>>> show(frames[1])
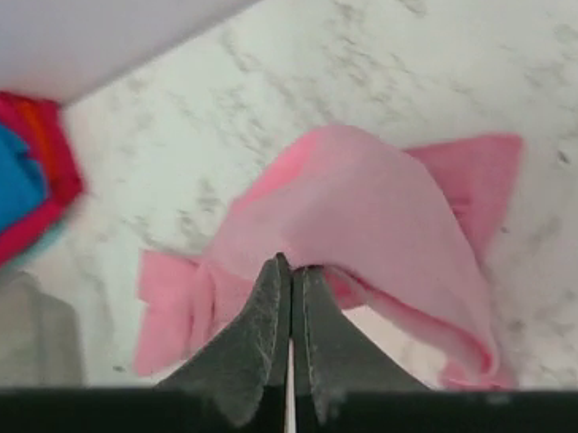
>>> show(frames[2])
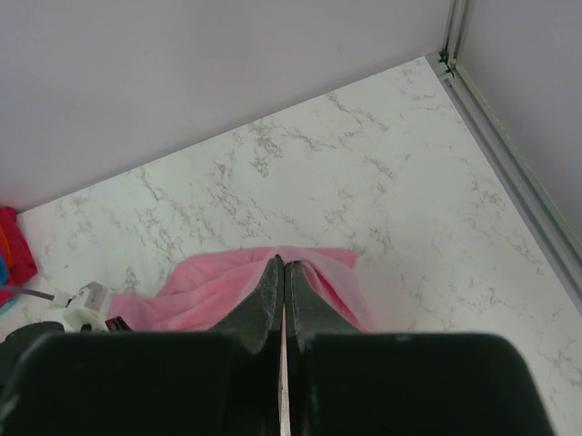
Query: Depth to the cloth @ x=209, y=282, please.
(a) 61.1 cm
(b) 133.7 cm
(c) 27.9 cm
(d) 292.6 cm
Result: a
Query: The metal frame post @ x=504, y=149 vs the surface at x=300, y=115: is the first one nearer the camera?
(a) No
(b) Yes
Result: b
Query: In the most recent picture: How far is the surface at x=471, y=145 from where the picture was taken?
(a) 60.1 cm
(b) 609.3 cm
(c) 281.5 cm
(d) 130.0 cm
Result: a
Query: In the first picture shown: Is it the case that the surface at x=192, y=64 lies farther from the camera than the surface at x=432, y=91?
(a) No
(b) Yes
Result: b
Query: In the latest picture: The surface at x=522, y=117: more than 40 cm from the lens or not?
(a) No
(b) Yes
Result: b
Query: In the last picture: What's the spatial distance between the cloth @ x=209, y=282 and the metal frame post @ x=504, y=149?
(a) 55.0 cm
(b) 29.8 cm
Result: a
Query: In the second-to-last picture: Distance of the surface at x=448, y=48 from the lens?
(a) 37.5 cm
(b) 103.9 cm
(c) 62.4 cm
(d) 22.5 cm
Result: c
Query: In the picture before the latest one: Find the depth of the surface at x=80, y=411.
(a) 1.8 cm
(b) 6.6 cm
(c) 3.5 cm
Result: c
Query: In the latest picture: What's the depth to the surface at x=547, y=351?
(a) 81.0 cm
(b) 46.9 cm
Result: b
